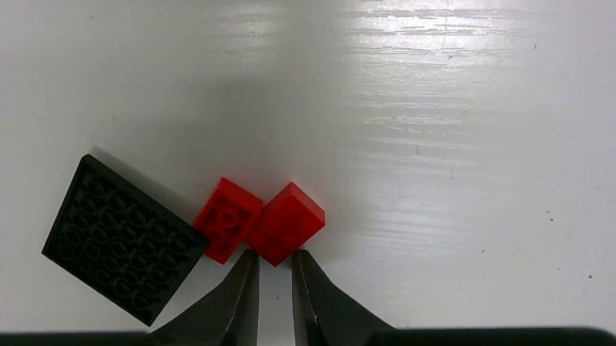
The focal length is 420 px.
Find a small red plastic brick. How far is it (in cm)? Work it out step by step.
Position in the image: (230, 212)
Endpoints: (204, 209), (245, 234)
Span in the image = √((245 − 204)² + (234 − 209)²) = 48 px
True span ≈ 1.6 cm
Distance from the camera = focal length × true span ÷ span in the image = 420 × 1.6 ÷ 48 = 14.0 cm
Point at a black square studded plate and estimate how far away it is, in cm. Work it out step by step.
Position in the image: (117, 240)
Endpoints: (63, 202), (179, 283)
Span in the image = √((179 − 63)² + (283 − 202)²) = 141 px
True span ≈ 4.7 cm
Distance from the camera = focal length × true span ÷ span in the image = 420 × 4.7 ÷ 141 = 14.0 cm
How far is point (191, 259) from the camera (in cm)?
14.1
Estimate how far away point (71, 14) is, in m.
0.12
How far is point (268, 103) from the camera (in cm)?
12.6
